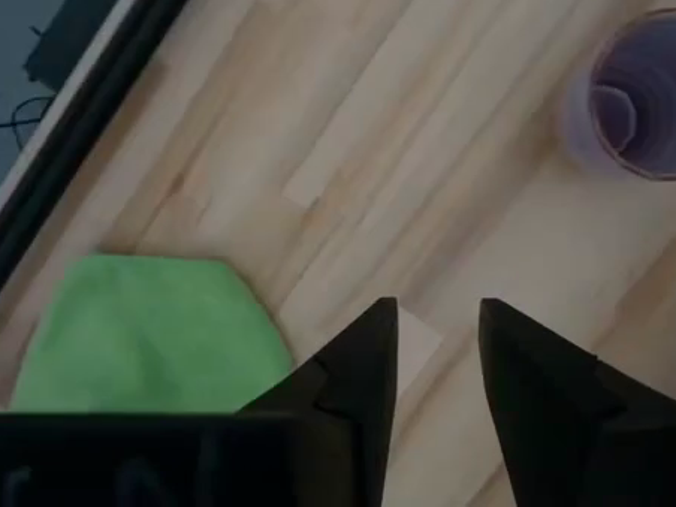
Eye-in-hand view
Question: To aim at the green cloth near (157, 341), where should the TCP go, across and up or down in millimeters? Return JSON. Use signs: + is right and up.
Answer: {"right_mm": -193, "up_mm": -137}

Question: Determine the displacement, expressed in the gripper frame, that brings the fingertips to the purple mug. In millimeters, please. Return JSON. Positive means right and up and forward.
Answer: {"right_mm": 156, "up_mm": 37, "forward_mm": 229}

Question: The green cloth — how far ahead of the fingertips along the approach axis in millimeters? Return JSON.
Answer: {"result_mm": 215}

